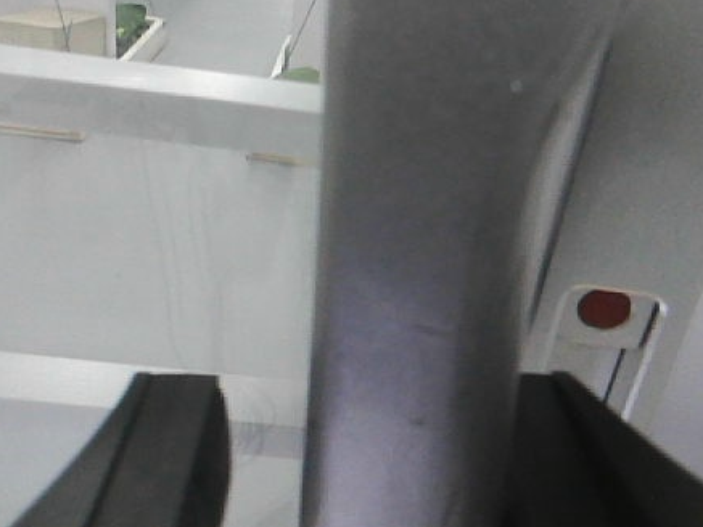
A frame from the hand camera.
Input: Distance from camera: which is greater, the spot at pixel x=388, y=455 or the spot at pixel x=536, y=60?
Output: spot at pixel x=388, y=455
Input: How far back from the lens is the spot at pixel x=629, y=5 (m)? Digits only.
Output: 0.235
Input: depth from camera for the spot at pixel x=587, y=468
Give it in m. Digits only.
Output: 0.091
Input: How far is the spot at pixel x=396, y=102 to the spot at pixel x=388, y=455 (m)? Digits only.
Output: 0.040
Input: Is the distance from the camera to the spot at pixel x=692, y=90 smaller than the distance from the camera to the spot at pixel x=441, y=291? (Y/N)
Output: N
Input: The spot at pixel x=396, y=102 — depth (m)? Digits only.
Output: 0.069
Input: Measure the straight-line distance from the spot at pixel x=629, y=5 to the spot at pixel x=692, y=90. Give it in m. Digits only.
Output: 0.034
